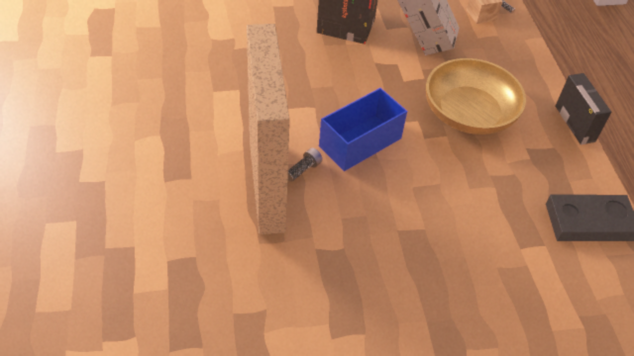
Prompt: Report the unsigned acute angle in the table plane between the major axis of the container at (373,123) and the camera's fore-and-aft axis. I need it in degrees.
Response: 48°.

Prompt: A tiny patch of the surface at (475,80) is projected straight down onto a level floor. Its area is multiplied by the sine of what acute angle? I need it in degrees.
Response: 55°.

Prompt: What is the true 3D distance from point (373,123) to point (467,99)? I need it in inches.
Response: 6 inches.

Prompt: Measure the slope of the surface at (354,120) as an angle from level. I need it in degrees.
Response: 90°.

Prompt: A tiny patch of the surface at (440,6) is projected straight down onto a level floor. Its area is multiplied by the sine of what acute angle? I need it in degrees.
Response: 33°.

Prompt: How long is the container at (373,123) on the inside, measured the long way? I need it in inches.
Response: 4 inches.

